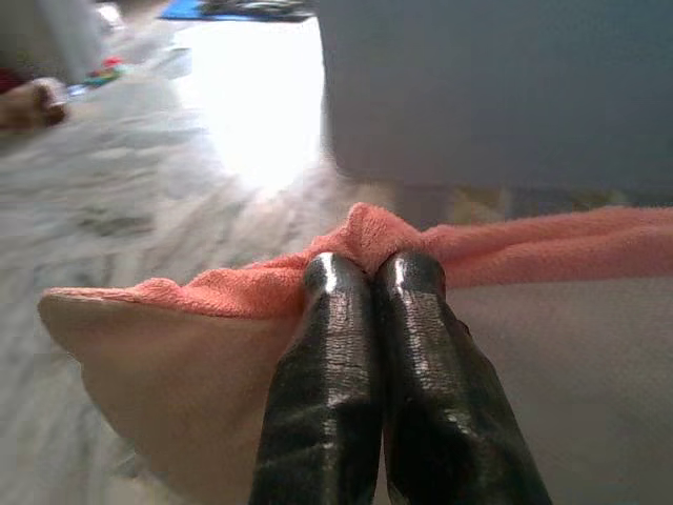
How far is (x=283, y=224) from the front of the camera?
3.176ft

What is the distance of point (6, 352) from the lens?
0.776 m

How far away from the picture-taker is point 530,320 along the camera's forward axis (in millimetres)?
99

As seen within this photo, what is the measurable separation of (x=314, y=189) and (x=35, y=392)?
0.688 metres

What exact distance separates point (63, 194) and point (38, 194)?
0.061m

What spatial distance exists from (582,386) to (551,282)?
0.026 m

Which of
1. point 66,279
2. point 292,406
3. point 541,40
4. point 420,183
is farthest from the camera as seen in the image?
point 66,279

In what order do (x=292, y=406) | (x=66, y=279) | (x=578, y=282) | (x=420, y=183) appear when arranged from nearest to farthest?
(x=292, y=406) → (x=578, y=282) → (x=420, y=183) → (x=66, y=279)

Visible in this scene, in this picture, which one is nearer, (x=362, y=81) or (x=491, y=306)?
(x=491, y=306)

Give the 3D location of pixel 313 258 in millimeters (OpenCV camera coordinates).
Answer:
(-6, 1, 96)

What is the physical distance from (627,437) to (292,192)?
984 mm

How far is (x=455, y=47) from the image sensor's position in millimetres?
260

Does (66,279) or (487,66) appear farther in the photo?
(66,279)

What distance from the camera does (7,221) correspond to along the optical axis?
0.971 meters

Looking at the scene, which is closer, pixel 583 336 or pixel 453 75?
pixel 583 336

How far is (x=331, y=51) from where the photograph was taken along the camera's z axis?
0.266 m

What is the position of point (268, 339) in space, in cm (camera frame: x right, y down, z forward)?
(-1.7, 2.0, 10.1)

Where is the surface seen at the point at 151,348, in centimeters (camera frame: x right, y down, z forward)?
(-4.7, 2.3, 10.5)

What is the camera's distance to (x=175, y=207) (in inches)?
39.54

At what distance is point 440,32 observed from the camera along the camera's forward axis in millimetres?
255

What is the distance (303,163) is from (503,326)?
1068 mm

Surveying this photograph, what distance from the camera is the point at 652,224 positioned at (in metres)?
0.097

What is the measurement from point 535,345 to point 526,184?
24.6 centimetres
